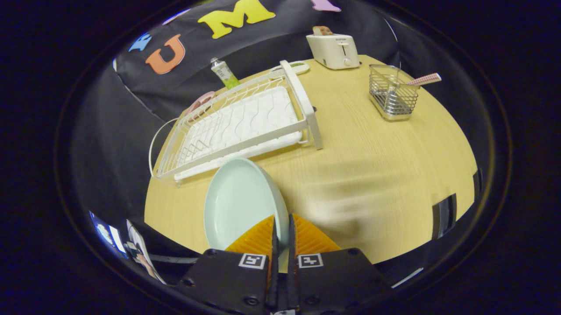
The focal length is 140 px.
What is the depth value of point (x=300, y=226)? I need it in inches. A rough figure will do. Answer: about 4 inches
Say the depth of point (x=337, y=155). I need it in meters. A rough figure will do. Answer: about 0.22 meters
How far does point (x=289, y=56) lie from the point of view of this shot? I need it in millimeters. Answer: about 525 millimeters
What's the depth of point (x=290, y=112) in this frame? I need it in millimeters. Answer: about 305 millimeters
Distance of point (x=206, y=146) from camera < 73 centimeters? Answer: yes
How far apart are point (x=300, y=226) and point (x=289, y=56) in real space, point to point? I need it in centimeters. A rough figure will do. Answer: about 80 centimeters
